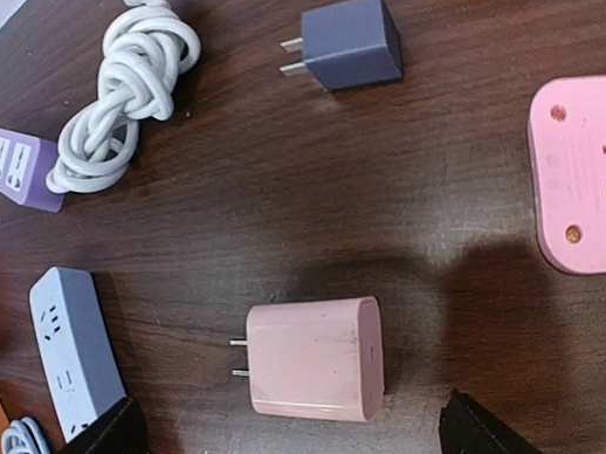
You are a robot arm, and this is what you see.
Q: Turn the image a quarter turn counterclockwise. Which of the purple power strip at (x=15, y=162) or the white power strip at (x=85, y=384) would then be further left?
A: the purple power strip
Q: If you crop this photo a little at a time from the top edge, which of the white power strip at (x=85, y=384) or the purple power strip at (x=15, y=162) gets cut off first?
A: the purple power strip
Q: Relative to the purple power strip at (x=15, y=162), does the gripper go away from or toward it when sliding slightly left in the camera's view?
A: toward
